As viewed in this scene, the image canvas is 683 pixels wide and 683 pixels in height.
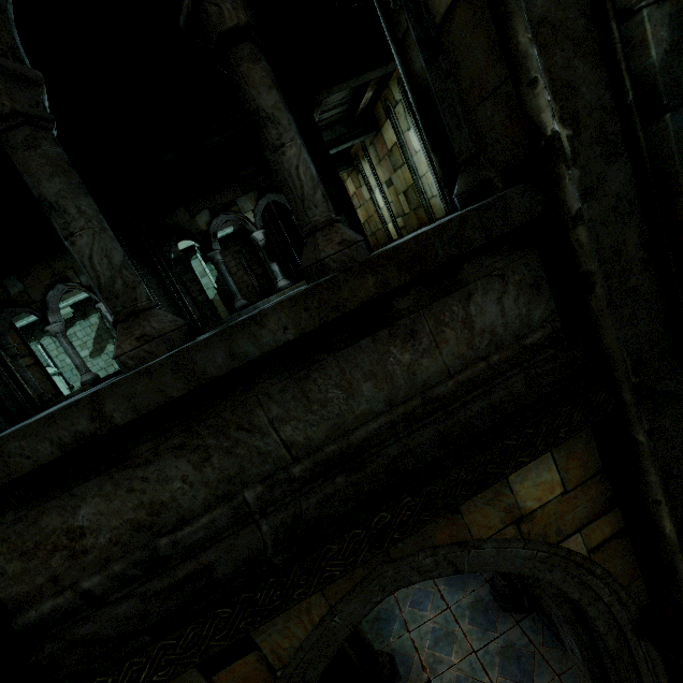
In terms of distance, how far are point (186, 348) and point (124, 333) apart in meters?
0.40

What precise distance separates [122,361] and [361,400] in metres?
1.05

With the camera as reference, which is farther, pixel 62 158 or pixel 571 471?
pixel 571 471

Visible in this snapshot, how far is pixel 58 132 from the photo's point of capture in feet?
16.9

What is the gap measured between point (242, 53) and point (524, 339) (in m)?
1.84

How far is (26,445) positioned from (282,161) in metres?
1.50

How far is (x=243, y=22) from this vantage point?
4.68ft

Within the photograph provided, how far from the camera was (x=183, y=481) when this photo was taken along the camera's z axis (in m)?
1.50

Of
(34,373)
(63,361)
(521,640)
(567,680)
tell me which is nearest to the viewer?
(567,680)

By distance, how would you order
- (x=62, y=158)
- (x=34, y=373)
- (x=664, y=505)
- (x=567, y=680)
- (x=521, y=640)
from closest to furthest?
1. (x=62, y=158)
2. (x=664, y=505)
3. (x=567, y=680)
4. (x=521, y=640)
5. (x=34, y=373)

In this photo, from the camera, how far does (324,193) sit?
1678 mm

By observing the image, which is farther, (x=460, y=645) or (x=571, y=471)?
(x=460, y=645)

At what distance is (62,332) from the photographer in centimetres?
645

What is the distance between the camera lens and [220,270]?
6818mm

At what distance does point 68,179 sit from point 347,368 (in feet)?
4.69

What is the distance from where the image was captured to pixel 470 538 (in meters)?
1.87

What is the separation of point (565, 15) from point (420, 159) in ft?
29.2

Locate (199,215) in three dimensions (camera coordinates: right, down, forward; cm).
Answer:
(-272, -242, 659)

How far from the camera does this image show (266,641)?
1702 mm

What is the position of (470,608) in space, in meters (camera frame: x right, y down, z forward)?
(2.24, 4.59, 5.92)

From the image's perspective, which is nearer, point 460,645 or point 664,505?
point 664,505

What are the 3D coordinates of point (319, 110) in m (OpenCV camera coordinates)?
(-0.51, -5.46, 8.09)

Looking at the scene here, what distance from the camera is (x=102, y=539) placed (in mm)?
1464
